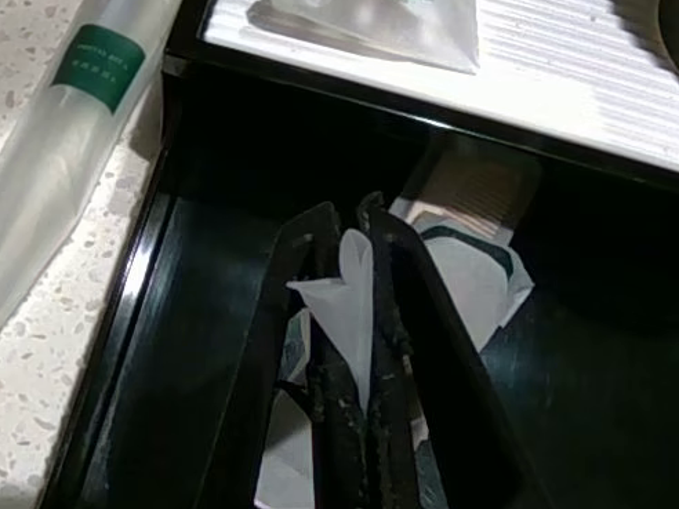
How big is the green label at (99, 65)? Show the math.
True size: about 2.4 cm
Opposite edges: (67, 51), (132, 80)
Size in the image = sqrt((132 - 67)^2 + (80 - 51)^2) = 71 px
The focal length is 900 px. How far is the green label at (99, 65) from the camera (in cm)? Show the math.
Depth = focal length * true size / size in the image = 900 * 2.4 / 71 = 30.4 cm
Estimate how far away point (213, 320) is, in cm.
27.5
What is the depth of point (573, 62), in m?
0.26
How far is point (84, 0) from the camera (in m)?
0.32
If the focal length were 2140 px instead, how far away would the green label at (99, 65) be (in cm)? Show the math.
Depth = focal length * true size / size in the image = 2140 * 2.4 / 71 = 72.3 cm
